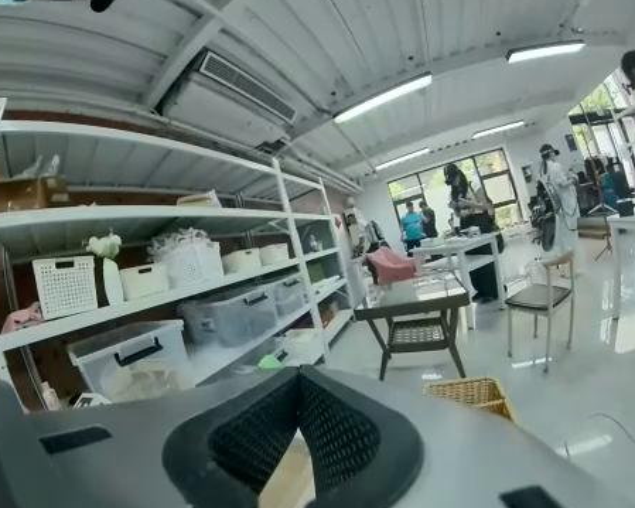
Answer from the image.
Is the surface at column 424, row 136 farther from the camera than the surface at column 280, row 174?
yes

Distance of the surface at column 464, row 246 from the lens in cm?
171cm.

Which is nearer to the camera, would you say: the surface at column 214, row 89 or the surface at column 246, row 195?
The surface at column 214, row 89 is in front.

